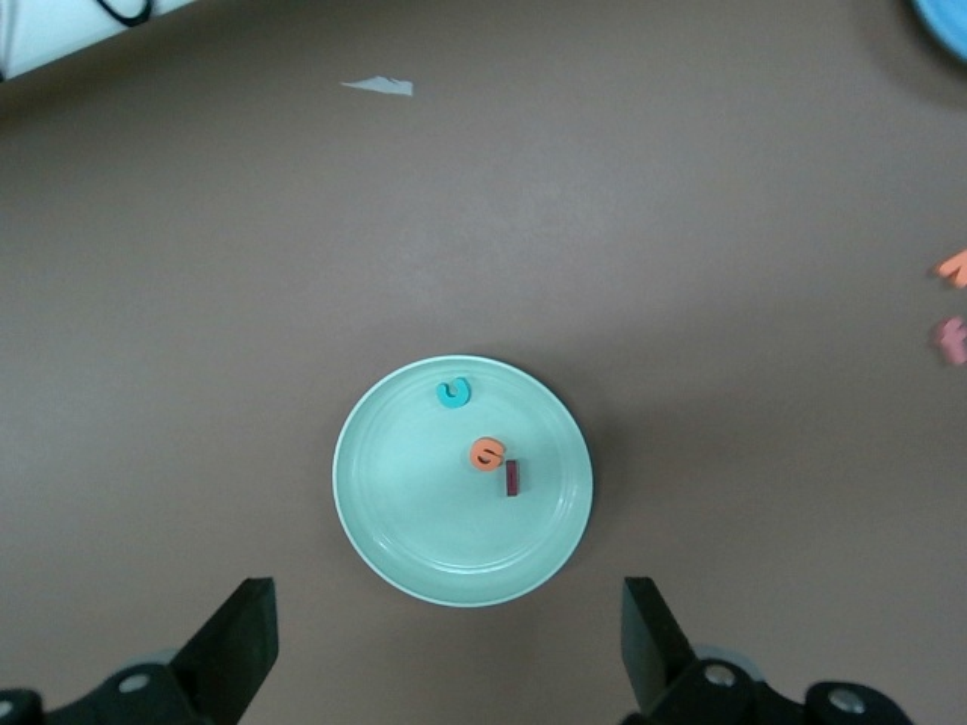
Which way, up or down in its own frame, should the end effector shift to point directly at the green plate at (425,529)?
It's down in the gripper's frame.
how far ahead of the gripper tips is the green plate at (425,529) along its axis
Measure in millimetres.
That'd be 295 mm.
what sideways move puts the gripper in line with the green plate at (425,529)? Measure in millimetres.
Around 40 mm to the left.
